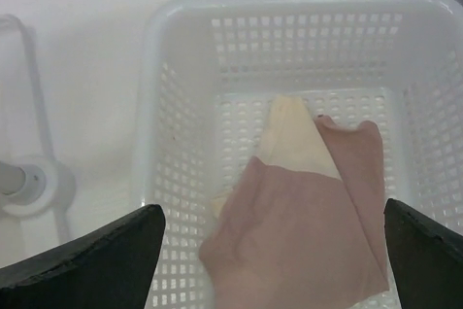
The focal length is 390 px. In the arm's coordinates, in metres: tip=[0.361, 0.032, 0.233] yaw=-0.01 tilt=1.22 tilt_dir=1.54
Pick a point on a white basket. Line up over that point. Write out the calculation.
White basket: pixel (178, 72)
Spot straight below the gripper: (273, 259)
Gap right in the image ≈ -0.078 m
Gap up in the image ≈ 0.145 m
Image right, in the arm's axes = (cos(yaw), sin(yaw)) = (cos(-0.01), sin(-0.01)) = (1.000, -0.010)
Image up, in the arm's axes = (-sin(yaw), cos(yaw)) = (0.010, 1.000)
Move = gap right × image right + gap up × image up = -0.078 × (1.000, -0.010) + 0.145 × (0.010, 1.000) = (-0.077, 0.146) m
New position = tip + move = (0.361, 0.032) + (-0.077, 0.146) = (0.284, 0.178) m
Length of the move = √((-0.077)² + 0.146²) = 0.165 m
Lined up before the move (within 0.02 m)? 0.165 ≥ 0.02, so no
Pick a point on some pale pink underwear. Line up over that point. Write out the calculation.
Pale pink underwear: pixel (293, 257)
Spot straight below the gripper: (273, 259)
Gap right in the image ≈ 0.017 m
Gap up in the image ≈ 0.002 m
Image right, in the arm's axes = (cos(yaw), sin(yaw)) = (cos(-0.01), sin(-0.01)) = (1.000, -0.010)
Image up, in the arm's axes = (-sin(yaw), cos(yaw)) = (0.010, 1.000)
Move = gap right × image right + gap up × image up = 0.017 × (1.000, -0.010) + 0.002 × (0.010, 1.000) = (0.017, 0.002) m
New position = tip + move = (0.361, 0.032) + (0.017, 0.002) = (0.378, 0.034) m
Length of the move = √(0.017² + 0.002²) = 0.017 m
Lined up before the move (within 0.02 m)? 0.017 < 0.02, so yes
